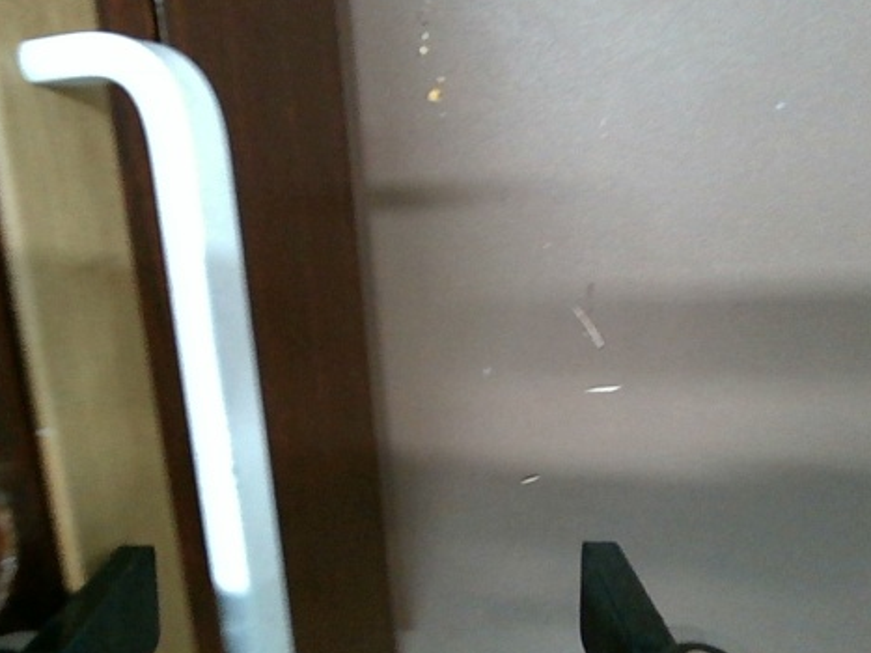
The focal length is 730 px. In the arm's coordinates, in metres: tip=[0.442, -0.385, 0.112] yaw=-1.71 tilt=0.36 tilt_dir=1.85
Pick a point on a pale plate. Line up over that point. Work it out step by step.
Pale plate: pixel (45, 260)
Going straight down, the gripper lands at: (490, 378)
Gap right in the picture ≈ -0.041 m
Gap up in the picture ≈ 0.075 m
Picture right, in the arm's axes = (cos(yaw), sin(yaw)) = (cos(-1.71), sin(-1.71)) = (-0.139, -0.990)
Picture up, in the arm's axes = (-sin(yaw), cos(yaw)) = (0.990, -0.139)
Move = gap right × picture right + gap up × picture up = -0.041 × (-0.139, -0.990) + 0.075 × (0.990, -0.139) = (0.080, 0.030) m
Target = tip + move = (0.442, -0.385) + (0.080, 0.030) = (0.522, -0.355) m
Length of the move = √(0.080² + 0.030²) = 0.085 m
Lined up already (within 0.02 m)? 0.085 ≥ 0.02, so no
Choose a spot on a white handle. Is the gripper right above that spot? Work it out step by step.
White handle: pixel (202, 355)
Going straight down, the gripper lands at: (490, 378)
Gap right in the picture ≈ -0.015 m
Gap up in the picture ≈ 0.058 m
Picture right, in the arm's axes = (cos(yaw), sin(yaw)) = (cos(-1.71), sin(-1.71)) = (-0.139, -0.990)
Picture up, in the arm's axes = (-sin(yaw), cos(yaw)) = (0.990, -0.139)
Move = gap right × picture right + gap up × picture up = -0.015 × (-0.139, -0.990) + 0.058 × (0.990, -0.139) = (0.060, 0.007) m
Target = tip + move = (0.442, -0.385) + (0.060, 0.007) = (0.502, -0.378) m
Length of the move = √(0.060² + 0.007²) = 0.060 m
Lined up (within 0.02 m)? 0.060 ≥ 0.02, so no
